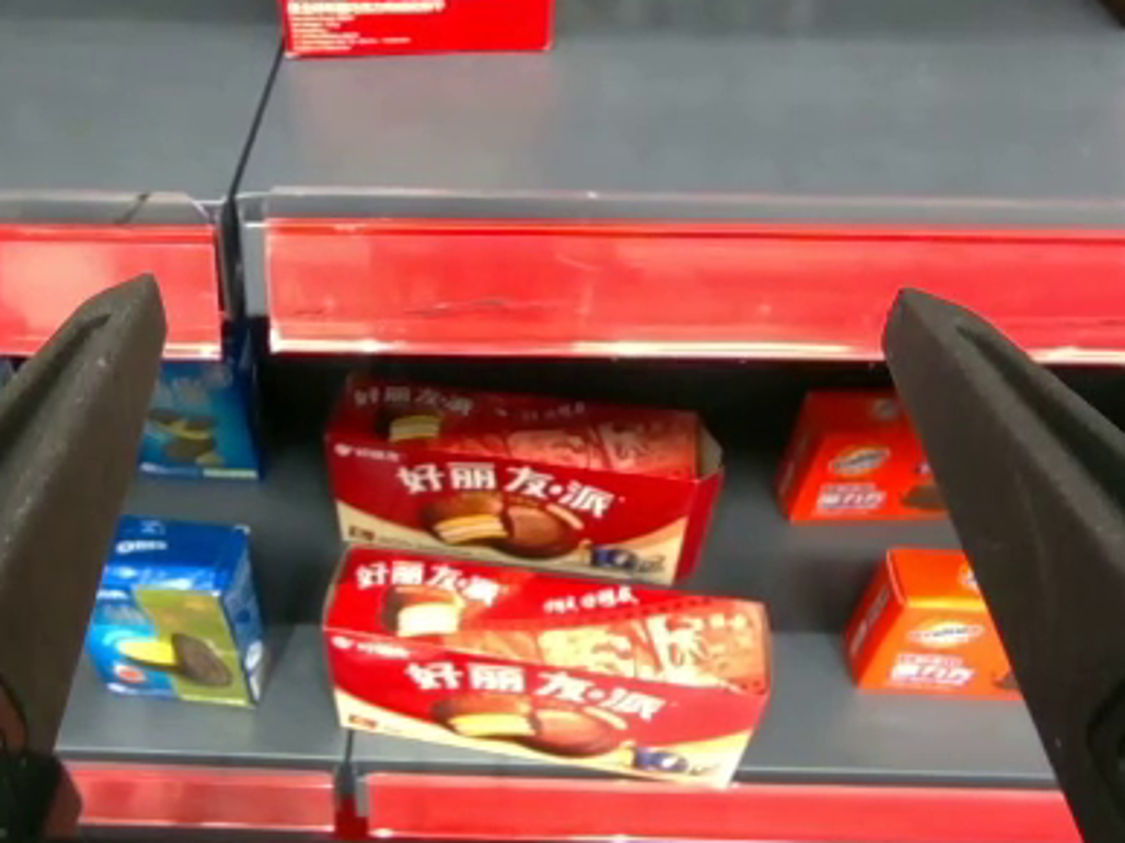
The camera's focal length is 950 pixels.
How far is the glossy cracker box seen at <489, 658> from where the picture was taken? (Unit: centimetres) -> 49.5 centimetres
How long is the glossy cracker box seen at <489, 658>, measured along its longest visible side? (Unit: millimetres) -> 231 millimetres
